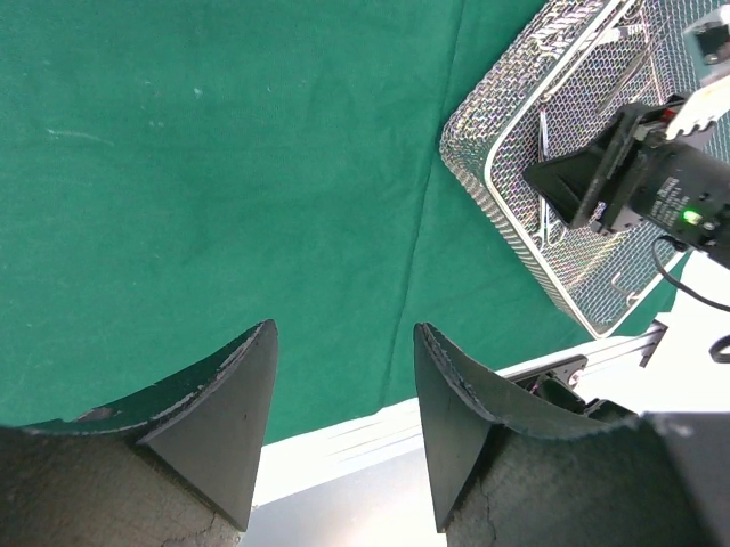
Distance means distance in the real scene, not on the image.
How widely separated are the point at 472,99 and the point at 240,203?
190 millimetres

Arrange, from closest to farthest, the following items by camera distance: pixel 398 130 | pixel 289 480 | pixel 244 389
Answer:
pixel 244 389 → pixel 398 130 → pixel 289 480

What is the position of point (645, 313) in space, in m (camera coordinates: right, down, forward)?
(0.435, 0.054, 0.684)

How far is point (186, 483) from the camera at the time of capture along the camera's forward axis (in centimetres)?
7.3

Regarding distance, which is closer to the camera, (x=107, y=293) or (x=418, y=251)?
(x=107, y=293)

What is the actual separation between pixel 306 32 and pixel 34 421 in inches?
12.82

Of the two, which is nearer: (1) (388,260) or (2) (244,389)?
(2) (244,389)

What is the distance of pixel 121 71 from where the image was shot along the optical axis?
24.0 cm

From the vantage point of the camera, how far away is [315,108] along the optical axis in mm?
300

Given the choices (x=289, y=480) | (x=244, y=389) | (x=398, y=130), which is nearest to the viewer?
(x=244, y=389)

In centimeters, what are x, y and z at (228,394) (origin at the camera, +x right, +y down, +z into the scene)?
(-2.9, 2.5, 9.5)

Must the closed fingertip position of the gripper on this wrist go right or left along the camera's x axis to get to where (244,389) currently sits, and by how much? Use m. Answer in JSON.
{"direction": "left", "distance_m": 0.023}

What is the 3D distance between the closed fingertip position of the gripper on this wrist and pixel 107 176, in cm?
19.9

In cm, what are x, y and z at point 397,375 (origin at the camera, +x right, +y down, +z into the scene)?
(3.8, 10.5, 48.7)

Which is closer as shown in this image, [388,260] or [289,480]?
[388,260]

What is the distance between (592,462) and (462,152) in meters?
0.31

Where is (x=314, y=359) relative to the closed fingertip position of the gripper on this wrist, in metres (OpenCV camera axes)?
(-0.040, 0.058, 0.266)

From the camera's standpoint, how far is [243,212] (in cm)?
31.3

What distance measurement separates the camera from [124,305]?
0.31m

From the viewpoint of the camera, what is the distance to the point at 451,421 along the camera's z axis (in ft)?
0.30

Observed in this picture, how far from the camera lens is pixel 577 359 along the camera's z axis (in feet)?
2.21

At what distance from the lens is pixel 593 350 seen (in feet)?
2.28

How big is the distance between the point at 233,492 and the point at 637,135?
0.33 metres

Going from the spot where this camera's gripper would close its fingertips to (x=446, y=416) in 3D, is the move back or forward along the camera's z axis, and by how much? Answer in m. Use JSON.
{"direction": "back", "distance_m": 0.054}

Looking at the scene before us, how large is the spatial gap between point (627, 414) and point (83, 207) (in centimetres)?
61.4

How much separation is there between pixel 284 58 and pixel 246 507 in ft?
0.83

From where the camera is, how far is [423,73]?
0.32 metres
